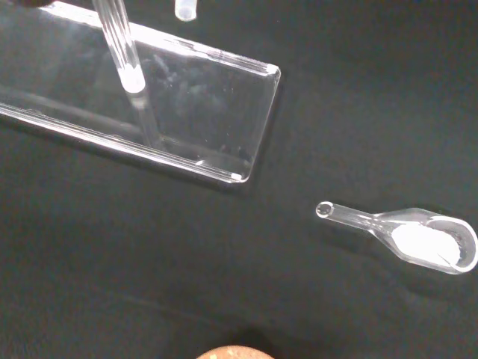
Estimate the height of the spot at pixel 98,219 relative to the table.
approx. 0.0 centimeters
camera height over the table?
approx. 30.1 centimeters
